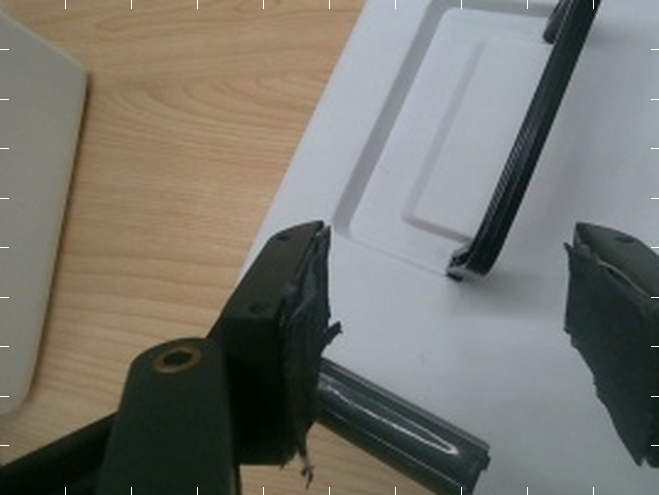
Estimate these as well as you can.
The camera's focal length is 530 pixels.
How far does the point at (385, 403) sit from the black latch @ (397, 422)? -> about 0.3 inches
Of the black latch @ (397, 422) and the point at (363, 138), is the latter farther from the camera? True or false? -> true
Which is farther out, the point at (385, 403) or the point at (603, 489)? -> the point at (385, 403)
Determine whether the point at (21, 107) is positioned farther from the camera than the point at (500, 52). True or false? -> true
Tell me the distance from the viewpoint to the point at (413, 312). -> about 7.4 inches
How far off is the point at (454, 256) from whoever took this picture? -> about 7.1 inches
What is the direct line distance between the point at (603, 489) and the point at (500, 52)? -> about 6.2 inches
